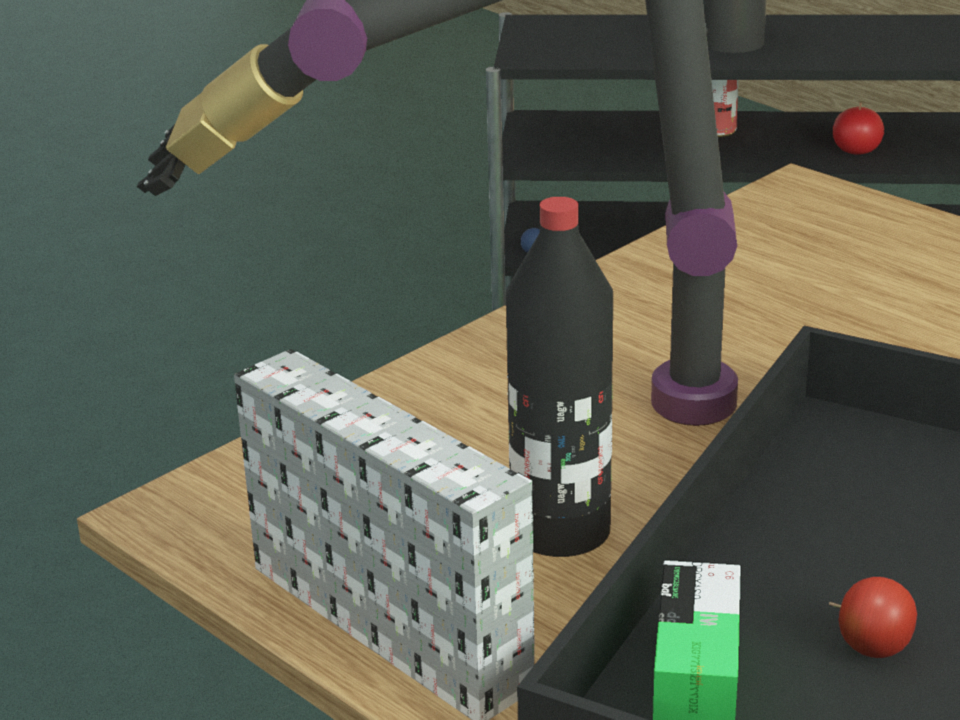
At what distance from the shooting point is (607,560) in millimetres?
1470

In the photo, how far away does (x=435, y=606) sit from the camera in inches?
50.27

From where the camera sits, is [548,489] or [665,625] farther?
[548,489]

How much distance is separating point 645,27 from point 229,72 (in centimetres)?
116.2

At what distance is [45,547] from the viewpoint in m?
2.78

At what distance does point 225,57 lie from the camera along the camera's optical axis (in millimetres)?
4830

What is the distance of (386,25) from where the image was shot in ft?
4.73

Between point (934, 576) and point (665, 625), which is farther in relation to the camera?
point (934, 576)

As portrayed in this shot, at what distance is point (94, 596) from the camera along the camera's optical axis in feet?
8.73

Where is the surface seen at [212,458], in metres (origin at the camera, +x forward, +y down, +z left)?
(1.629, 0.093, 0.254)

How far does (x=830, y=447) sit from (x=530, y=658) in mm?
445

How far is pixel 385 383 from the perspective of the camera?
1744mm

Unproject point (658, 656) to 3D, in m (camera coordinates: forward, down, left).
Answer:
(1.245, 0.215, -0.129)

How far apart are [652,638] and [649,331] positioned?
1.706 ft

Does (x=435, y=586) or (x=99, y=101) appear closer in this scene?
(x=435, y=586)

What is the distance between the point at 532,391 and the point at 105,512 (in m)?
0.43

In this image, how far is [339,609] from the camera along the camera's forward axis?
1.39m

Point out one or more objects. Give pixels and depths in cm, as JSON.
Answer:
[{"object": "box", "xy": [697, 642], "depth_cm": 125.8}]
